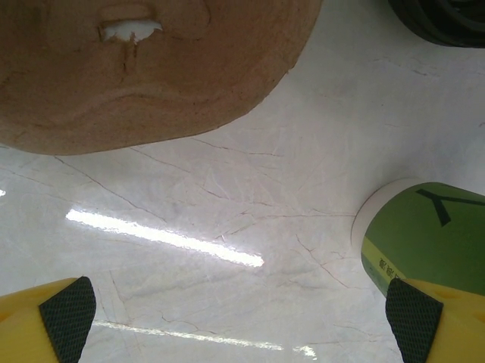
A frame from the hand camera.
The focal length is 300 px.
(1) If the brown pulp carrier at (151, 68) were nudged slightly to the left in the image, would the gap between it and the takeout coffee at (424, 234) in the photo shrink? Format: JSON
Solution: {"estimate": "no"}
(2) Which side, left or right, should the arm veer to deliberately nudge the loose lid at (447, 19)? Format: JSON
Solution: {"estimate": "right"}
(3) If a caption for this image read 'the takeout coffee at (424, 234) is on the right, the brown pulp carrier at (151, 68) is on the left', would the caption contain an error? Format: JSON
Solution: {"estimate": "no"}
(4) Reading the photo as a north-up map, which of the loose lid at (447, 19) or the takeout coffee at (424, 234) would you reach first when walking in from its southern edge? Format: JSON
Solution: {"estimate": "the takeout coffee"}
